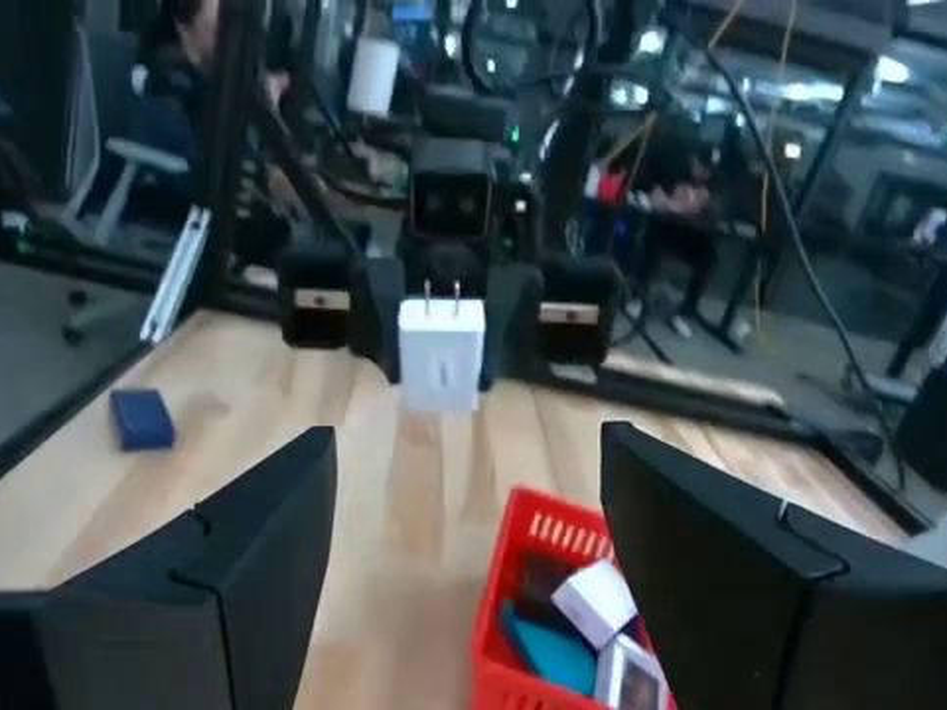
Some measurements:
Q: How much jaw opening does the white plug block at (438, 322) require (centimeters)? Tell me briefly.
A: About 3.5 cm across.
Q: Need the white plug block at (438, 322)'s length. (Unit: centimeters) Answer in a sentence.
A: It's about 5.1 cm long.
